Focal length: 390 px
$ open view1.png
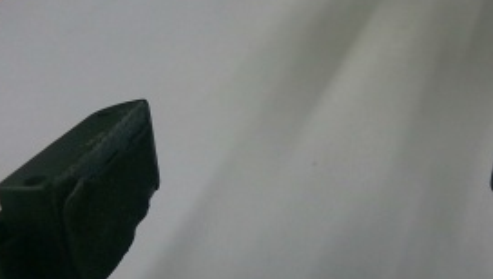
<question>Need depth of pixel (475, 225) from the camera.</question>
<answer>Approximately 12.4 cm.</answer>
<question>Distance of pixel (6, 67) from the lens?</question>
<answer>Approximately 29.3 cm.</answer>
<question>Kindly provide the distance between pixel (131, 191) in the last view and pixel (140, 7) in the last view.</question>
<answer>Approximately 24.0 cm.</answer>
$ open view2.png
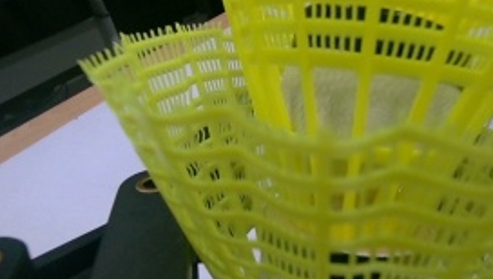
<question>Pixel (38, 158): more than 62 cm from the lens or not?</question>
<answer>No.</answer>
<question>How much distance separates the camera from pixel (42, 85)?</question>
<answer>Approximately 181.0 cm.</answer>
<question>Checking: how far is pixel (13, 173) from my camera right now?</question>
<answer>Approximately 36.9 cm.</answer>
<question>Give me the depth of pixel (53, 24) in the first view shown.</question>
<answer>Approximately 31.8 cm.</answer>
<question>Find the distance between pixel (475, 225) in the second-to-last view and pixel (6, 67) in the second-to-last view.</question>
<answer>Approximately 30.5 cm.</answer>
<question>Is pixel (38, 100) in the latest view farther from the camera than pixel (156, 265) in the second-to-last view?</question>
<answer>Yes.</answer>
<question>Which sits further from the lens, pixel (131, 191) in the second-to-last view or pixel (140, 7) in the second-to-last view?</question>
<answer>Pixel (140, 7) in the second-to-last view.</answer>
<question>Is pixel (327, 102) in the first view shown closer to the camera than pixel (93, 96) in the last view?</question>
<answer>Yes.</answer>
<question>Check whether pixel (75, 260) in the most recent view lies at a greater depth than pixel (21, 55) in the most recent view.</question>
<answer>No.</answer>
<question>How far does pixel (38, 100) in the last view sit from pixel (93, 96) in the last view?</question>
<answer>Approximately 150.7 cm.</answer>
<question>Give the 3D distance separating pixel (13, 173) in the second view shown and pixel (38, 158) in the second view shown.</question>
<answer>Approximately 2.2 cm.</answer>
